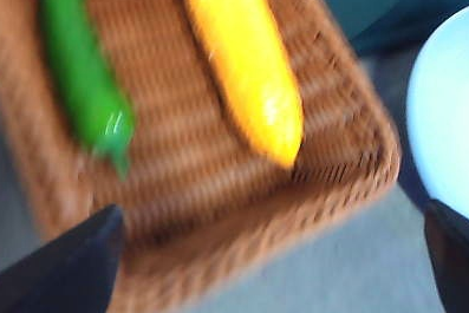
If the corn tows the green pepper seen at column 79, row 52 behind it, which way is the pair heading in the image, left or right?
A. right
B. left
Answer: A. right
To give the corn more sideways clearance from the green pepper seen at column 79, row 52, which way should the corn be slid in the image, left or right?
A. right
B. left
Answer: A. right
